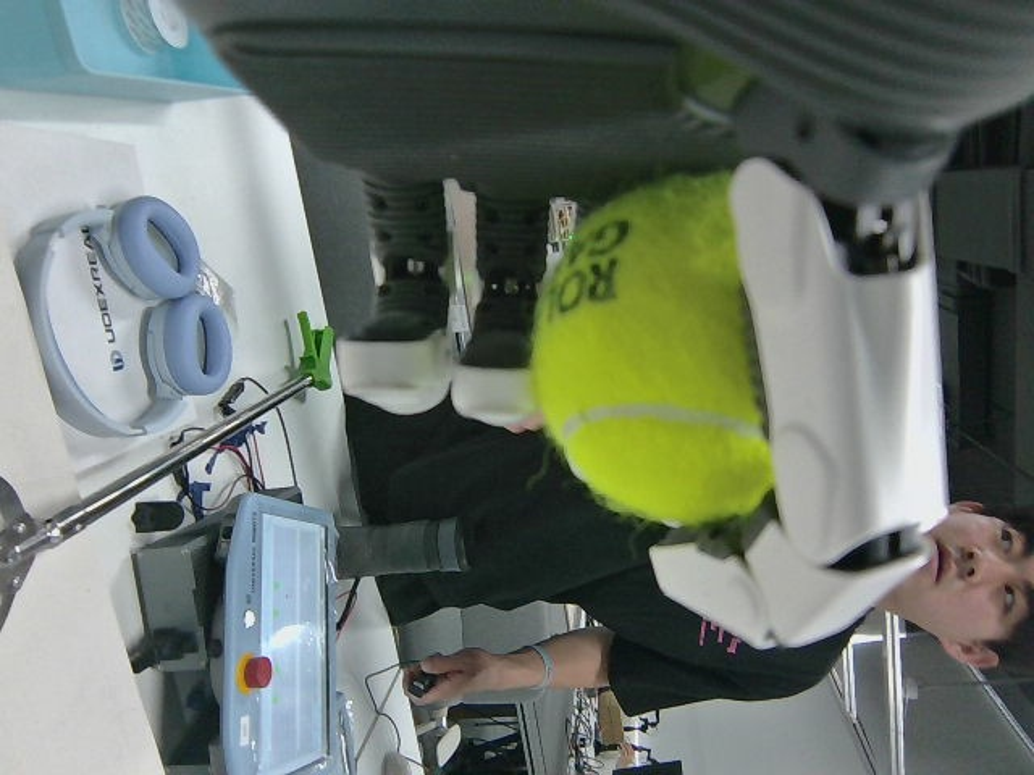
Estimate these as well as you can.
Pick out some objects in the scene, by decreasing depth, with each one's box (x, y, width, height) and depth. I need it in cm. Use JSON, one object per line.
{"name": "green clamp", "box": [297, 312, 37, 79], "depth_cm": 107.5}
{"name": "blue headphones", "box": [18, 197, 215, 239], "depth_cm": 64.8}
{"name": "light blue plastic bin", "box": [0, 0, 244, 102], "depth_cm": 54.5}
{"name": "metal rod", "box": [0, 375, 313, 188], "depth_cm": 50.1}

